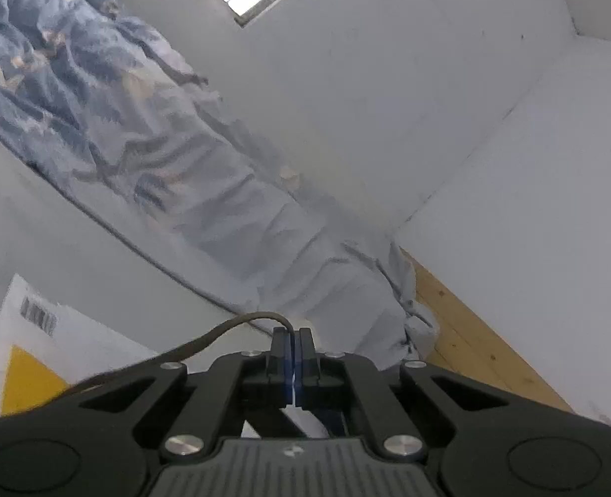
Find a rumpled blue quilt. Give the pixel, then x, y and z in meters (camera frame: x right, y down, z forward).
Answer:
(83,96), at (-0.422, -0.291, 0.575)

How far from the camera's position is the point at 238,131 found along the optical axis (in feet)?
3.510

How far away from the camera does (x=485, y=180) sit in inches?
63.29

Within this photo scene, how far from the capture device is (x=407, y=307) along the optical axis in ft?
3.987

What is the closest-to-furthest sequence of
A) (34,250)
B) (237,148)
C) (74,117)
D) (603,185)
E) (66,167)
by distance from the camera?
1. (34,250)
2. (66,167)
3. (74,117)
4. (237,148)
5. (603,185)

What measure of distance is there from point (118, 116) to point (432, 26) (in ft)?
4.545

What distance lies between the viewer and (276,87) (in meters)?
1.267

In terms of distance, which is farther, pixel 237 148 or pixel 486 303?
pixel 486 303

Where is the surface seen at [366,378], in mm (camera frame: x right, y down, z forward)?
(16, 33, 89)

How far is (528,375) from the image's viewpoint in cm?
98.6

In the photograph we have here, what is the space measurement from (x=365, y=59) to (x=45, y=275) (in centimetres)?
140.1

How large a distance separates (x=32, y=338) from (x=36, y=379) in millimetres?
38

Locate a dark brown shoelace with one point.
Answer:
[193, 343]

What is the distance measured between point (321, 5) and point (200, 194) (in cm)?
94.6

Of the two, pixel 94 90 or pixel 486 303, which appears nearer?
pixel 94 90

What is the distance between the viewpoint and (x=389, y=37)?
1.327m

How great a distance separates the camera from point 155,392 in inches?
3.02

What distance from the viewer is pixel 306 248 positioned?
99.0cm

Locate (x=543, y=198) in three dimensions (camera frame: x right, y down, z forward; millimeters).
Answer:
(1027, -214, 1356)

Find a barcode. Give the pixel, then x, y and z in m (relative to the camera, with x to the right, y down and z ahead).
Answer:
(38, 316), at (-0.201, 0.052, 0.225)
